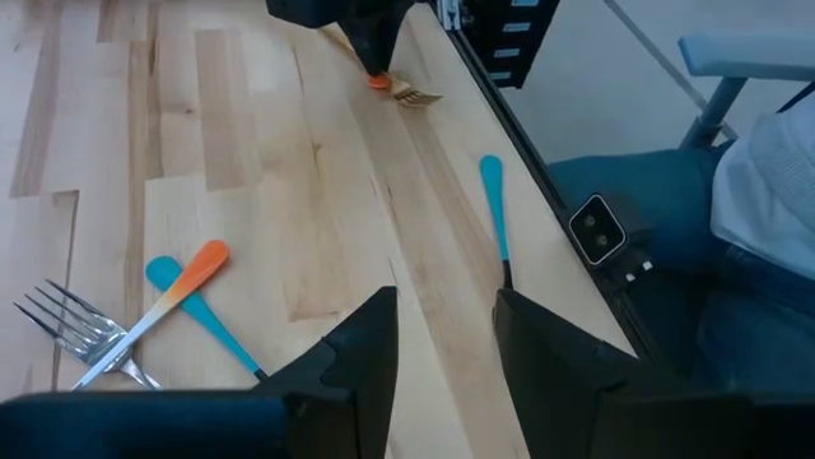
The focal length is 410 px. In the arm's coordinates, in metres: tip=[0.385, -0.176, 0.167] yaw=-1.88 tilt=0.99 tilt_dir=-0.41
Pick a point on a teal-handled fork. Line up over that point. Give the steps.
Teal-handled fork: at (162, 269)
Going straight down, the gripper lands at: (386, 431)
Gap right in the picture: about -0.157 m
Gap up in the picture: about 0.095 m
Picture right, in the arm's axes = (cos(yaw), sin(yaw)) = (cos(-1.88), sin(-1.88)) = (-0.304, -0.953)
Picture up, in the arm's axes = (-sin(yaw), cos(yaw)) = (0.953, -0.304)
Move = gap right * picture right + gap up * picture up = -0.157 * (-0.304, -0.953) + 0.095 * (0.953, -0.304) = (0.138, 0.121) m
Target = tip + move = (0.385, -0.176) + (0.138, 0.121) = (0.523, -0.055) m
Distance to move = sqrt(0.138^2 + 0.121^2) = 0.184 m
Lined up before the move (within 0.02 m)? 0.184 >= 0.02, so no
